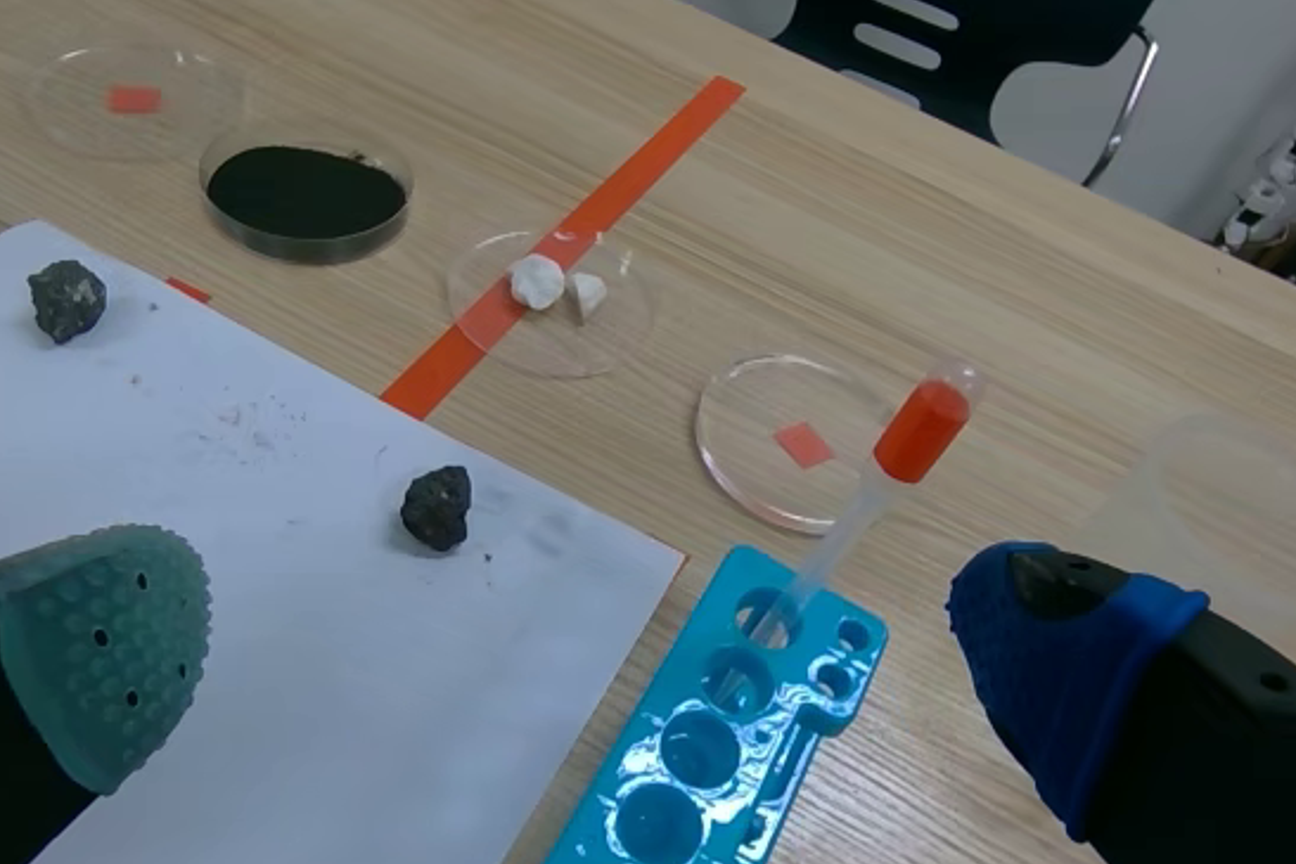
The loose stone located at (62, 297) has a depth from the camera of 33.2 cm.
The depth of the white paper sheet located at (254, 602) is 30.2 cm.
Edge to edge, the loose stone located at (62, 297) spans 2.5 cm.
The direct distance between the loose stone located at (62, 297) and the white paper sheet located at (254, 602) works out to 14.1 cm.
